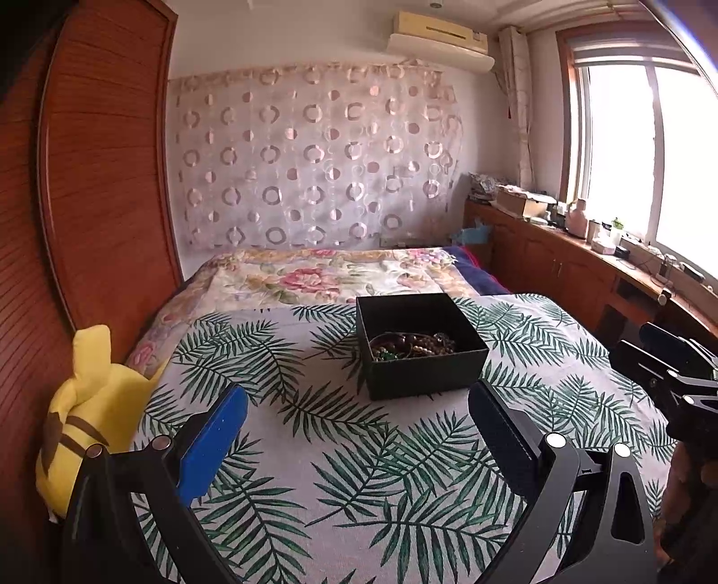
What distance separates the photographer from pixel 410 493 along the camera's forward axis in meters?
0.187

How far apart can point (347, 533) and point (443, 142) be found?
2353 millimetres

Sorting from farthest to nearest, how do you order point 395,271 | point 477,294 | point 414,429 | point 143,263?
point 395,271 > point 477,294 > point 143,263 > point 414,429

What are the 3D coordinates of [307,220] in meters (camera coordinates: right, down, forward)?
(-0.395, -0.662, 2.043)

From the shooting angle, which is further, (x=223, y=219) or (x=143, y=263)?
(x=223, y=219)

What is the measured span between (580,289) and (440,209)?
133.7 cm

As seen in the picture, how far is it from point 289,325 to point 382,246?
1.945 meters

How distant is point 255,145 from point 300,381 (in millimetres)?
2000

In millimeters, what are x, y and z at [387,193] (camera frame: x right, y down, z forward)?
(222, -883, 2036)

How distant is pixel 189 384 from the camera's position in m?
0.280

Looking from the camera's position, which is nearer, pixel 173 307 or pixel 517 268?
pixel 173 307

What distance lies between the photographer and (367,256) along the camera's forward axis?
1450 mm

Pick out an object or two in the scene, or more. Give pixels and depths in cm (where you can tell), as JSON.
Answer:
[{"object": "wooden cabinet", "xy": [584, 264], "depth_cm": 106.3}, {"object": "yellow plush toy", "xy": [90, 418]}, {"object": "floral blanket", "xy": [323, 278], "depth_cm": 122.6}, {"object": "wooden wardrobe", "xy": [103, 179]}, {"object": "leaf-print cloth", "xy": [341, 454], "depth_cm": 22.2}, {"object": "black open box", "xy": [422, 373], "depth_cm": 26.4}]

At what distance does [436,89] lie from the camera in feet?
5.341

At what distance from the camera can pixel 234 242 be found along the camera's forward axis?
2014 millimetres

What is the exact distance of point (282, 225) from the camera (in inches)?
79.79

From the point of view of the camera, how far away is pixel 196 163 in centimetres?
164.0

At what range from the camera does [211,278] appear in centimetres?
111.0
